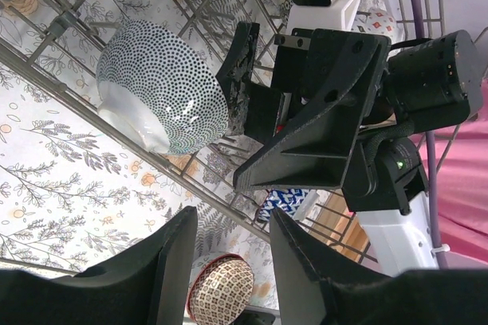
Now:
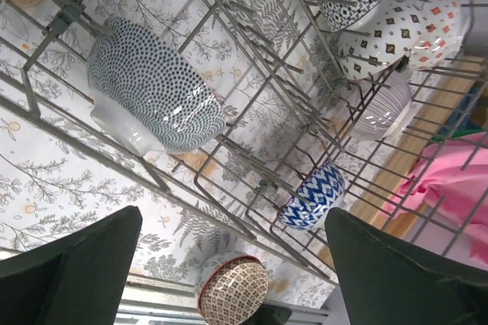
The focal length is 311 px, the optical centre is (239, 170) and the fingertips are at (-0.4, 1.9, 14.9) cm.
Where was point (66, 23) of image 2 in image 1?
[63, 28]
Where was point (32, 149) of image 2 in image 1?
[22, 151]
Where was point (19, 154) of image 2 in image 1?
[9, 157]
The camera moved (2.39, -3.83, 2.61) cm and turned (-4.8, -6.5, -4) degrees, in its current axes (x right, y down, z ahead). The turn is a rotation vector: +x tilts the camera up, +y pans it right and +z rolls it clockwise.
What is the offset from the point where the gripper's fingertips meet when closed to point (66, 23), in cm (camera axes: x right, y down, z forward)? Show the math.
Match in image 1: (63, 28)
Lens distortion: small
Without the rotation = (63, 28) rotated by (4.8, 6.5, 4) degrees = (111, -7)
Shift in x = 111 - 66 = 45 px
Pixels from centre = 111 - 239 = -128 px
Depth = (focal length · move right - pixels from centre · move ahead) / shift = (311 · 2.39 - (-128) · 2.61) / 45 = (743.29 - (-334.08)) / 45 = 1077.37 / 45 = 23.9 cm
Right of the camera ≈ -13.5 cm
Down from the camera ≈ -11.5 cm
Offset = (right, down, depth) - fingertips = (-13.5, -11.5, 23.9) - (-0.4, 1.9, 14.9) = (-13.1, -13.4, 9.0) cm
Is that point where the fingertips would close? no
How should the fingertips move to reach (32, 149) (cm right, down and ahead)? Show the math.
Match in image 1: (22, 151)
Lens distortion: small
Without the rotation = (22, 151) rotated by (4.8, 6.5, 4) degrees = (72, 114)
Shift in x = 72 - 32 = 40 px
Pixels from centre = 72 - 239 = -167 px
Depth = (focal length · move right - pixels from centre · move ahead) / shift = (311 · 2.39 - (-167) · 2.61) / 40 = (743.29 - (-435.87)) / 40 = 1179.16 / 40 = 29.5 cm
Right of the camera ≈ -19.9 cm
Down from the camera ≈ -2.0 cm
Offset = (right, down, depth) - fingertips = (-19.9, -2.0, 29.5) - (-0.4, 1.9, 14.9) = (-19.5, -3.9, 14.6) cm
Is that point where the fingertips would close? no
